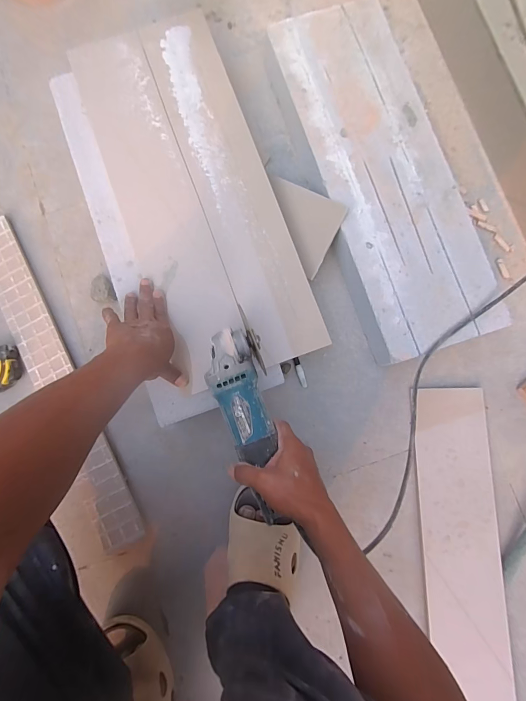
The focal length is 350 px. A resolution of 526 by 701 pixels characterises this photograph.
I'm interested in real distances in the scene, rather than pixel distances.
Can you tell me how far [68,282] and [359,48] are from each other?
0.62 meters

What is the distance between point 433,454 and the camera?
0.57m

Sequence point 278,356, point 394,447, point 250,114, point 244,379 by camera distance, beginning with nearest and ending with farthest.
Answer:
point 244,379 → point 278,356 → point 394,447 → point 250,114

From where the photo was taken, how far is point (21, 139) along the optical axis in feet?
2.06

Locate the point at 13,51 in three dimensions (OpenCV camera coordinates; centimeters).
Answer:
(-47.6, -57.1, 65.6)

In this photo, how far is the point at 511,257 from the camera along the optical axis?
2.020ft

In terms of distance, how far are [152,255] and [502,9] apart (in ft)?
2.20

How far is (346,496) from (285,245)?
1.351ft

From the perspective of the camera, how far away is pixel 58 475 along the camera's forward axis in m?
0.24

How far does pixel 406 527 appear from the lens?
563mm

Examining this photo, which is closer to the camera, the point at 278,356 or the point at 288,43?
the point at 278,356

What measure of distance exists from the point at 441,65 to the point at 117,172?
622mm

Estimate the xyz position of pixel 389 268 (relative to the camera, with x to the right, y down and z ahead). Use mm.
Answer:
(193, -126, 537)

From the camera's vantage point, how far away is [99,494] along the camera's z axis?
545mm

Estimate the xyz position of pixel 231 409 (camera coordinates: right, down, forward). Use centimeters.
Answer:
(-3.9, 7.3, 42.6)

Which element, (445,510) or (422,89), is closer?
(445,510)

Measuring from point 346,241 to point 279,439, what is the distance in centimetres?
32.2

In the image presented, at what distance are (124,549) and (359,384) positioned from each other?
462 millimetres

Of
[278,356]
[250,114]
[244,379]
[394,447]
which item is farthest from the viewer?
[250,114]

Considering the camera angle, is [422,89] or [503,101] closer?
[503,101]

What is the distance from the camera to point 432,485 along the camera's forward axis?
1.831 ft

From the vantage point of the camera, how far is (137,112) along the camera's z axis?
553 mm

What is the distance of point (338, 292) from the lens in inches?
23.68
